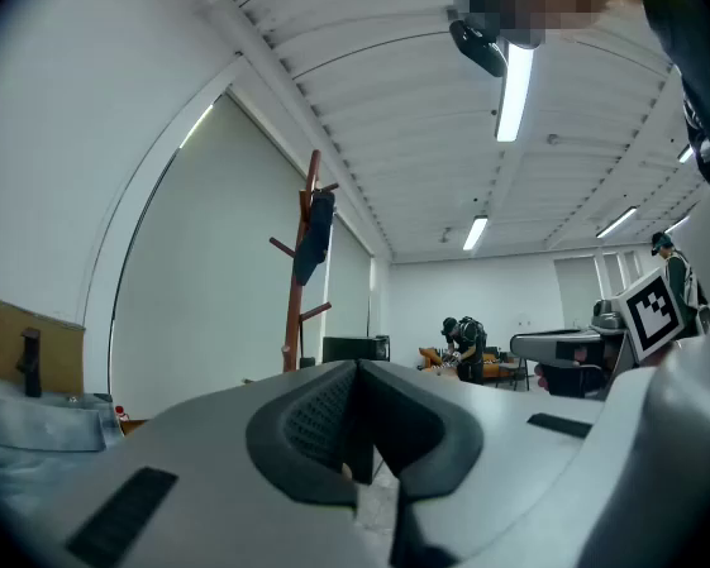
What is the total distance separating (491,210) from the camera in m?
2.657

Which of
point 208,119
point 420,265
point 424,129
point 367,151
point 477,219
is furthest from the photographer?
point 420,265

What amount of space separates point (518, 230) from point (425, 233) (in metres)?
2.039

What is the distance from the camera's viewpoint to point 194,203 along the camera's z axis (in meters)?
0.838

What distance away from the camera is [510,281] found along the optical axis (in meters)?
3.825

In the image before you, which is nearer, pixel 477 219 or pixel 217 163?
pixel 217 163

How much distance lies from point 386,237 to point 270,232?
291.5cm

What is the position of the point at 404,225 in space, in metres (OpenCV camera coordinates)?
(0.941, -1.104, 3.461)

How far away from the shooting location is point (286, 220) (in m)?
1.602

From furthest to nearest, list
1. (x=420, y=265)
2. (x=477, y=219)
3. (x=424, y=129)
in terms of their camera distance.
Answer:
(x=420, y=265) > (x=477, y=219) > (x=424, y=129)

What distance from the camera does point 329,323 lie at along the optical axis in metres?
2.358

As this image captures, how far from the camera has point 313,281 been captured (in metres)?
2.017

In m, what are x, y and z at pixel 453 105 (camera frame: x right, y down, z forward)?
(0.912, -1.628, 1.214)

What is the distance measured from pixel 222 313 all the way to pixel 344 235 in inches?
81.42

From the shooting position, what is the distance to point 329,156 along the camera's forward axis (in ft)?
5.660

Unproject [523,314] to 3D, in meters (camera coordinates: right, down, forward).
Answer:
(3.874, 0.767, 3.565)

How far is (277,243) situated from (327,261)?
5.832ft

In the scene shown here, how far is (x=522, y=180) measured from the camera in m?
1.912

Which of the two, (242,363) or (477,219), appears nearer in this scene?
(242,363)

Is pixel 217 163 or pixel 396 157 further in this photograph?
pixel 396 157

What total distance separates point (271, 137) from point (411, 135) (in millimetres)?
1396

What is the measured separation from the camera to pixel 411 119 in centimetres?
143.7

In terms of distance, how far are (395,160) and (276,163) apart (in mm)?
1372
